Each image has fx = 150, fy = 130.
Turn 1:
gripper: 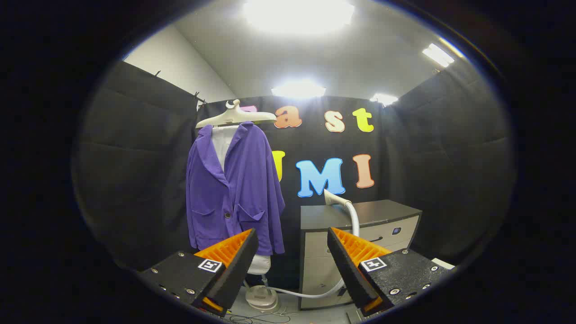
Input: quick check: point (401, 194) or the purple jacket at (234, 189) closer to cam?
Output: The purple jacket at (234, 189)
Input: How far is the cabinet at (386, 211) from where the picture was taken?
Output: 509 mm
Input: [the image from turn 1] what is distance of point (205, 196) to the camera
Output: 466 mm
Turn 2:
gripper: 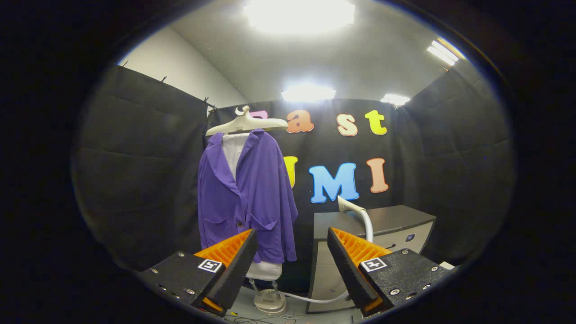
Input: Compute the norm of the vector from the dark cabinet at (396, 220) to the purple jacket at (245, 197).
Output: 583 mm
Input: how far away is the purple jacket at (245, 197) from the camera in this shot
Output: 464 mm
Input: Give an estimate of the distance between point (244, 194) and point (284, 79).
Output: 3054 mm
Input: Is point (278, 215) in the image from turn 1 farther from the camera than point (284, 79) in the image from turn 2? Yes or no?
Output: No
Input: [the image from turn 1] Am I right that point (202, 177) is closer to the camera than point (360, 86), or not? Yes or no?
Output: Yes
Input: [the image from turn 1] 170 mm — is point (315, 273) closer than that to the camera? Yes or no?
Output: No
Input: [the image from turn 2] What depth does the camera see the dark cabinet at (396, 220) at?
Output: 440 mm
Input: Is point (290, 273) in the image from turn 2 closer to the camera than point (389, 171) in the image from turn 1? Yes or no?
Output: Yes
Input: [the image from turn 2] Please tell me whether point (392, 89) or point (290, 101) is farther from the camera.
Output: Point (392, 89)
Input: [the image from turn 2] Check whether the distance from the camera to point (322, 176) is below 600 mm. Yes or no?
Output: No
